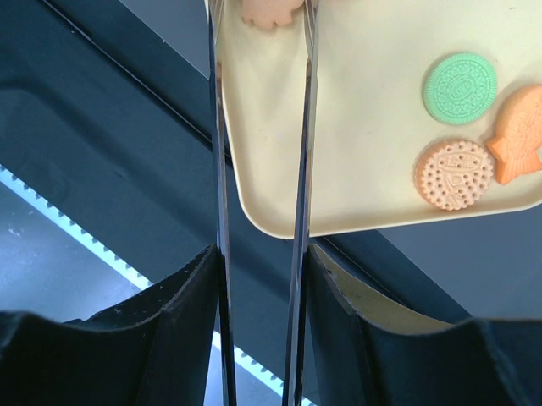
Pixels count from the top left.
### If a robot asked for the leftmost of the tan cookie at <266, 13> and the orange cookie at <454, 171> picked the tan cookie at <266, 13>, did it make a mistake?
no

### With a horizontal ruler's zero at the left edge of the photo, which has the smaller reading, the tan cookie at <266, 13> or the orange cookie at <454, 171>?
the tan cookie

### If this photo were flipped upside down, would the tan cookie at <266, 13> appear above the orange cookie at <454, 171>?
no

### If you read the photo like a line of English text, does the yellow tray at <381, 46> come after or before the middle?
after

